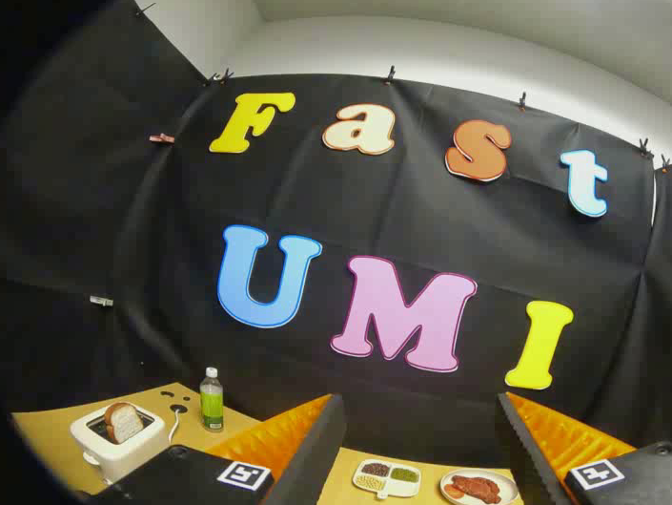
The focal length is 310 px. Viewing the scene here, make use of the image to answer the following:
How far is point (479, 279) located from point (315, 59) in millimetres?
1333

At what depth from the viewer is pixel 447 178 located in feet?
2.810

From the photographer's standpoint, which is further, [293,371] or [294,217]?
[294,217]

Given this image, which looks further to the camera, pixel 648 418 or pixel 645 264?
pixel 645 264

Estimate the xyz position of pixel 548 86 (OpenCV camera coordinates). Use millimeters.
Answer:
(834, -876, 946)

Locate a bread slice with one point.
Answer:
(121, 421)

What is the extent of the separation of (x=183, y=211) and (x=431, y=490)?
4.023 feet

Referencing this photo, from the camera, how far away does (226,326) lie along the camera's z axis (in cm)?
91.8

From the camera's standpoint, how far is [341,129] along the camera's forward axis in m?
0.986

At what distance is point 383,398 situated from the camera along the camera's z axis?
75.9cm

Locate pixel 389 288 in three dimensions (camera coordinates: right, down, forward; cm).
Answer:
(14.0, 11.0, 81.4)

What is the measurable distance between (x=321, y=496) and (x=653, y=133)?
6.518ft

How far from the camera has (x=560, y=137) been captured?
810mm

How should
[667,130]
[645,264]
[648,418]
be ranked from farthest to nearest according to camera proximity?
[667,130] > [645,264] > [648,418]

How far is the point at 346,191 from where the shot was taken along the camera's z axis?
91.6cm

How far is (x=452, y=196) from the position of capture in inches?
33.14

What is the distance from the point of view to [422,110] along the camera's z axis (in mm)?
930

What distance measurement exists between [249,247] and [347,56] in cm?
106.6
